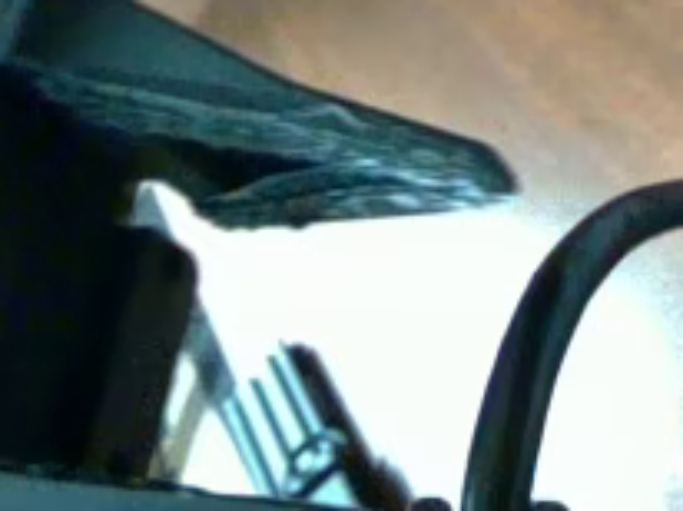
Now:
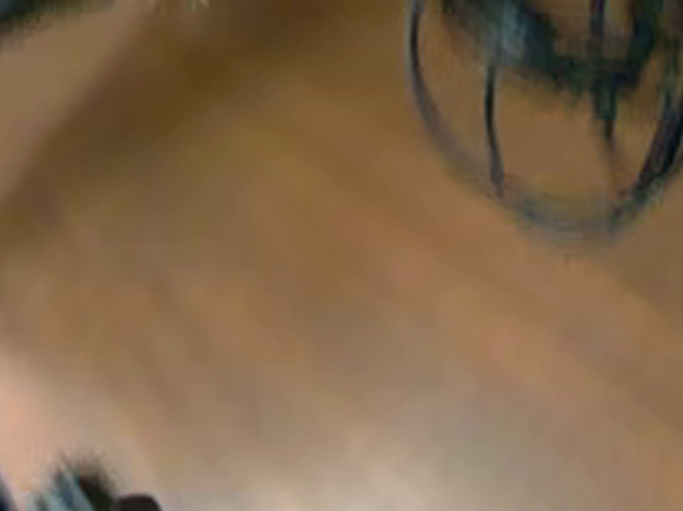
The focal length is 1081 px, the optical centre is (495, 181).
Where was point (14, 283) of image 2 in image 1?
hidden
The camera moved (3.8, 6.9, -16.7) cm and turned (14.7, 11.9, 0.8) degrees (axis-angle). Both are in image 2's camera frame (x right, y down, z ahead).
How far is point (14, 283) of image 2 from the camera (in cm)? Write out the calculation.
Match in image 1: hidden, so can't triangulate
Depth by eye ≈ 94.5 cm
